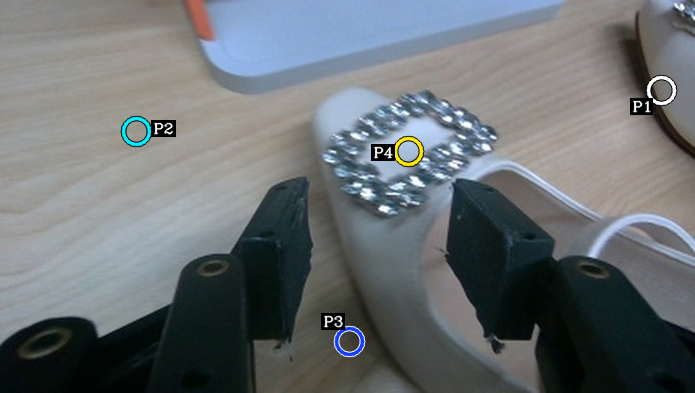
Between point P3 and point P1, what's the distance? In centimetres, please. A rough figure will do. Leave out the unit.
23

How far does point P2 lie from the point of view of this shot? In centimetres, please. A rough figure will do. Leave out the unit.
16

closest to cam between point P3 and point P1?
point P3

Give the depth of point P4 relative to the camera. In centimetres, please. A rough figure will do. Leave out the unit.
13

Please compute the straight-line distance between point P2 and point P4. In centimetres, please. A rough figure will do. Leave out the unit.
12

